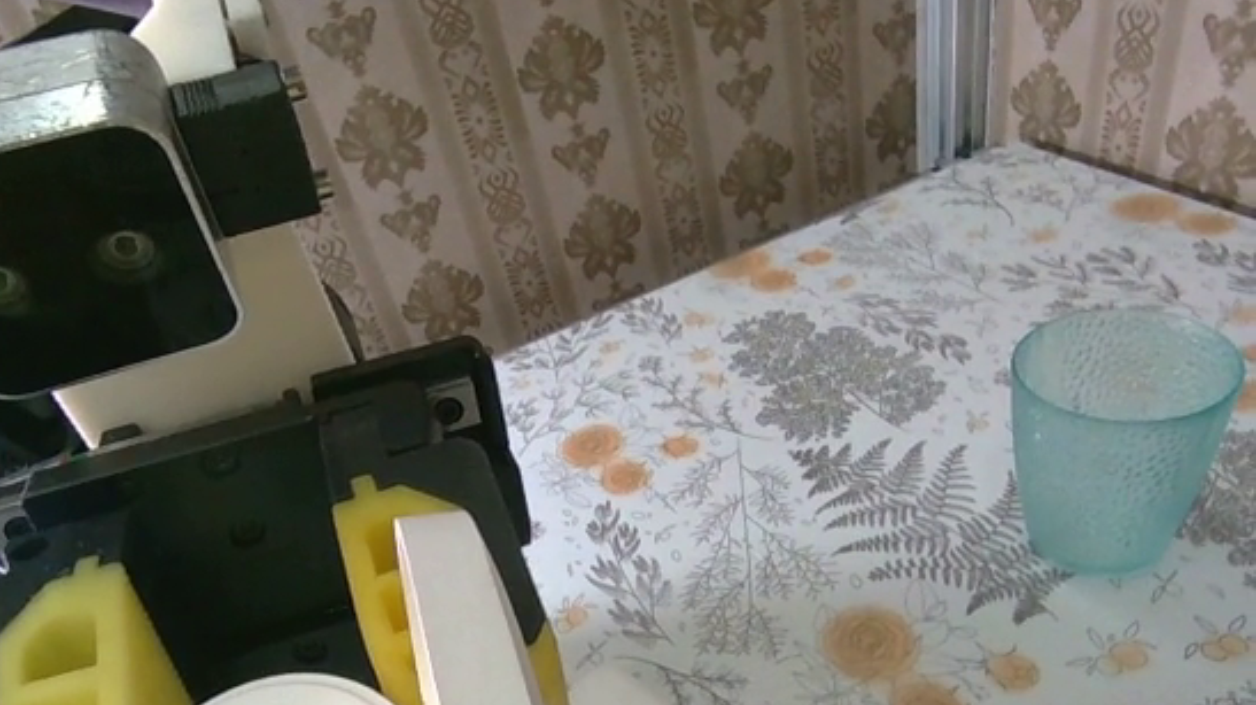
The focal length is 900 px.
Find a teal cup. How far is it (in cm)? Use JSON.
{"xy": [1121, 393], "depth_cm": 37.0}
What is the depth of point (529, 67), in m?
0.651
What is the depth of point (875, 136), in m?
0.770
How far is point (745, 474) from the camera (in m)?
0.503
